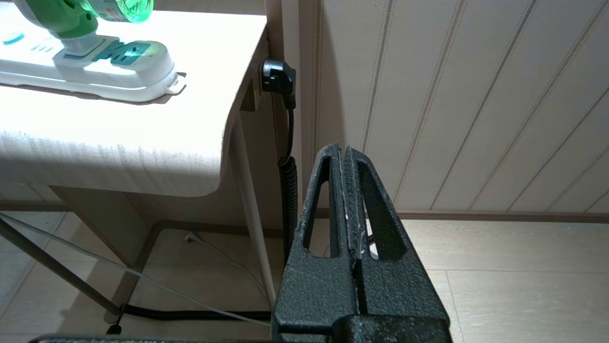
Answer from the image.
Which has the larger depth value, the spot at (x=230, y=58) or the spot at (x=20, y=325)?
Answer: spot at (x=20, y=325)
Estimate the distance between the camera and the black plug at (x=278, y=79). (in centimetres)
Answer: 32.5
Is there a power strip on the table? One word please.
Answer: Yes
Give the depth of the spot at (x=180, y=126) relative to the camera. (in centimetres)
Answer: 23.7
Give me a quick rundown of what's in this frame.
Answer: A black gripper points toward a pale panelled wall, with a light table on the left holding a white power strip and something green, a black plug with a coiled cord beside it, and cables on the light floor below.
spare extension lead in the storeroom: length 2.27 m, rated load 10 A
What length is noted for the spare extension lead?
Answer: The spare extension lead is noted as 2.27 m long.
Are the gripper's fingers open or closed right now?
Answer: The gripper's fingers are closed, or very nearly so.
